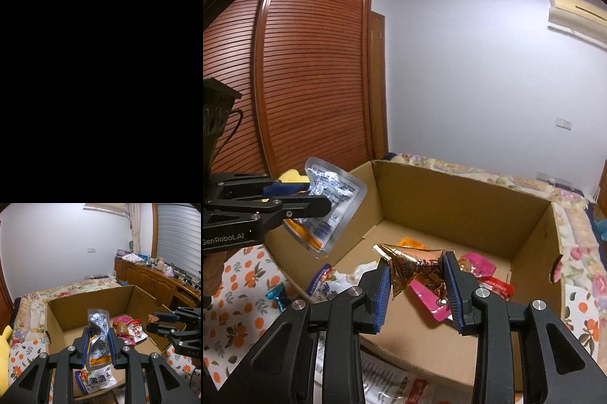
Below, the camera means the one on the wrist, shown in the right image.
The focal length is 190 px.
What's the depth of the crumpled copper-coloured wrapper at (420, 264) in this frame?
A) 16.7cm
B) 10.6cm
C) 6.7cm
-> B)
Say which is nearer to the lens: point (417, 212) or point (566, 126).
A) point (417, 212)
B) point (566, 126)
-> A)
Work out how far point (315, 115) is from the camera's viewpoint.
A) 82.3cm
B) 55.1cm
-> A)
